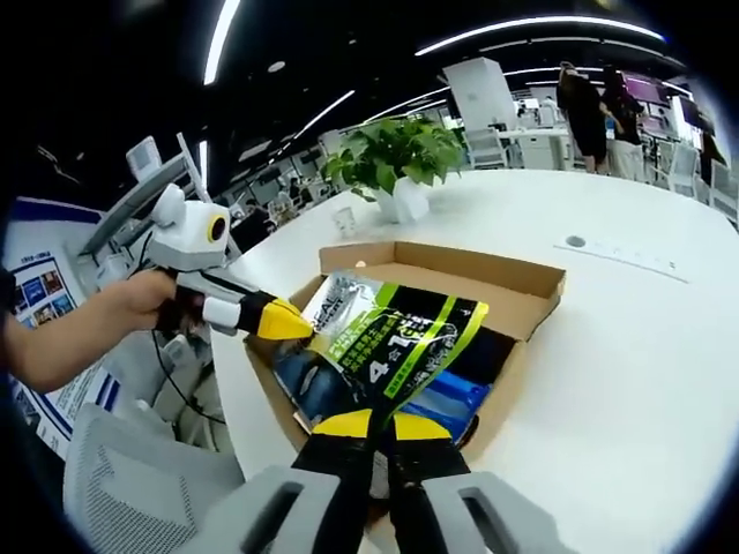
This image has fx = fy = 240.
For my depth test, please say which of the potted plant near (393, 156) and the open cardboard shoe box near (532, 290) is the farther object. the potted plant
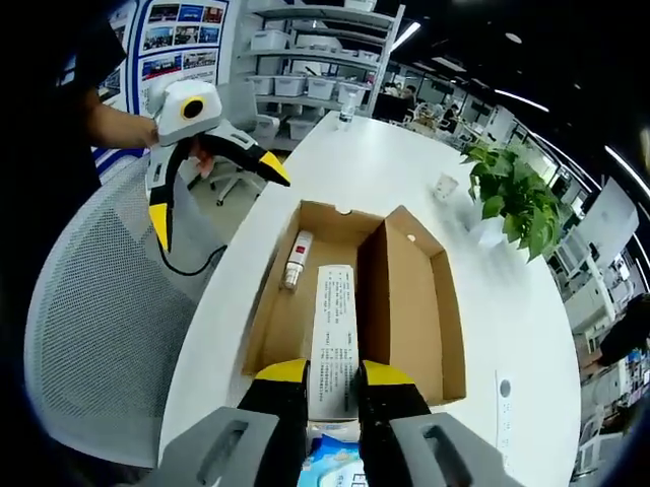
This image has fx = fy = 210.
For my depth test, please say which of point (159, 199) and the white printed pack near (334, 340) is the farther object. point (159, 199)
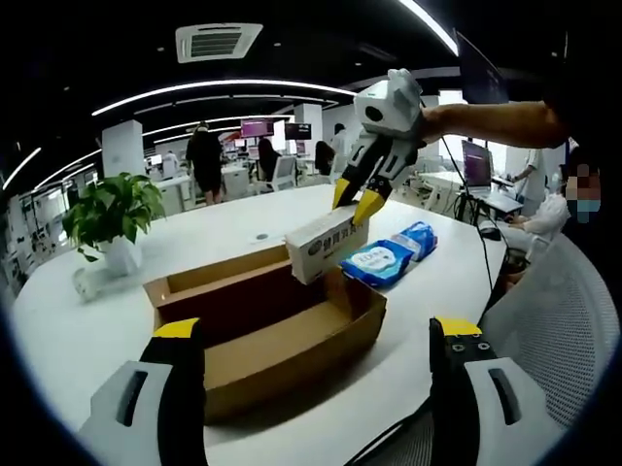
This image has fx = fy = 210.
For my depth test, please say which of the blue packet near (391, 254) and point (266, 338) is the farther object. the blue packet near (391, 254)
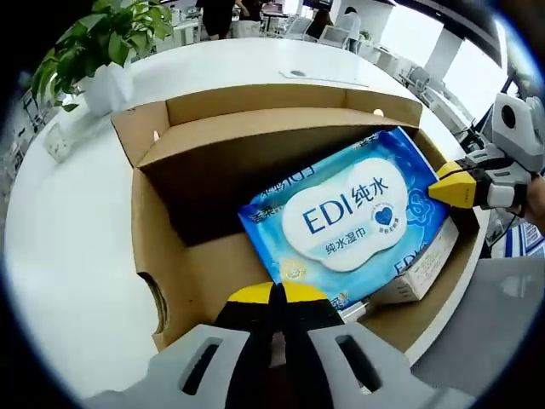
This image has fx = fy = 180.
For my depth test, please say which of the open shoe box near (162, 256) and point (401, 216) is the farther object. point (401, 216)
